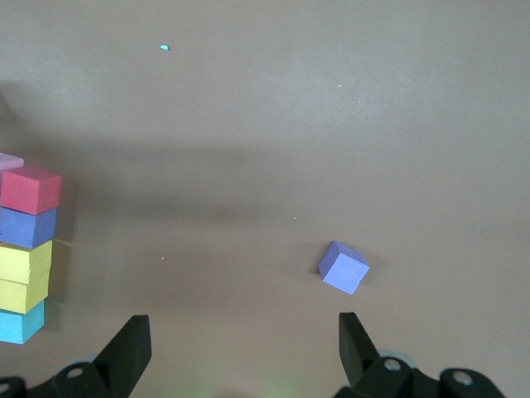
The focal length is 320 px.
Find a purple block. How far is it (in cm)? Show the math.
Pixel: (343, 267)
Edges: (323, 256), (361, 278)
Size in pixels = sqrt((361 - 323)^2 + (278 - 256)^2) = 44 px
True size: about 7.4 cm
Depth = focal length * true size / size in pixels = 320 * 7.4 / 44 = 53.8 cm
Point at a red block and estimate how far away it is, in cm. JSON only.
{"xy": [30, 188], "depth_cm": 51.1}
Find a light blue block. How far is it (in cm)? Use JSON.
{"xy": [25, 230], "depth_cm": 53.3}
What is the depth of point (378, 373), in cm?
10.0
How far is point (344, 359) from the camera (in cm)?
14.0
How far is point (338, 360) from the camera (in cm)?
64.6
